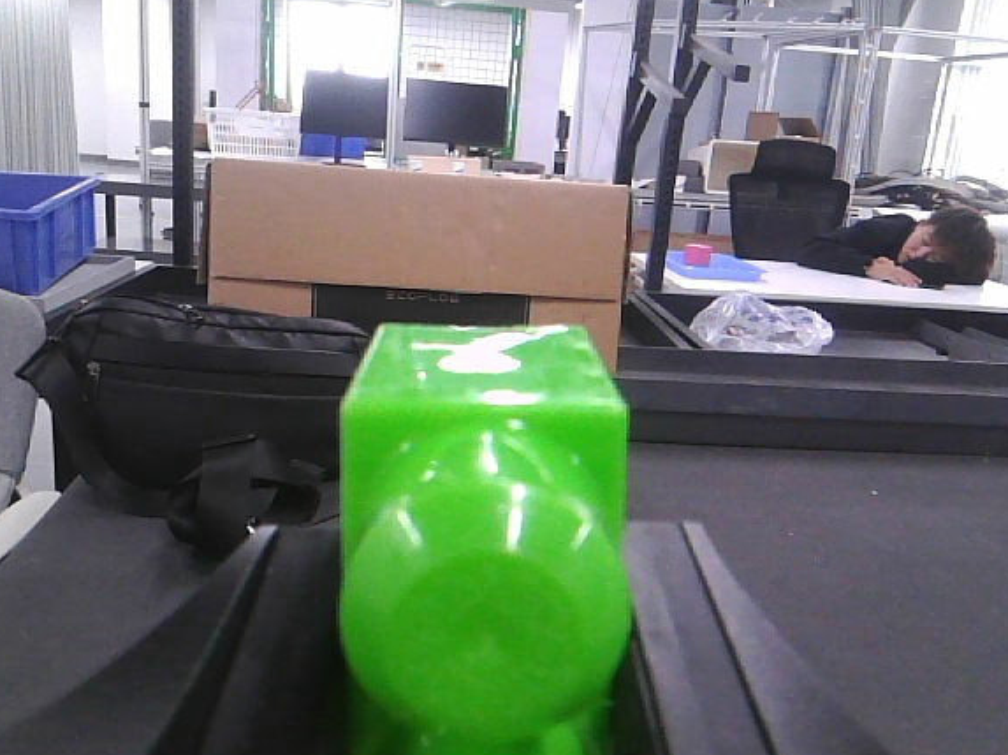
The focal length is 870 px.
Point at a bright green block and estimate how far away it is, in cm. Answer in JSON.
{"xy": [486, 609], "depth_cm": 7.8}
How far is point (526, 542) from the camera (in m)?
0.08
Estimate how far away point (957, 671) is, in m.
0.62
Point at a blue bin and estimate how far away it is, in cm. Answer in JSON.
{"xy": [13, 231], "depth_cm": 146.6}
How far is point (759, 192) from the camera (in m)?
3.19
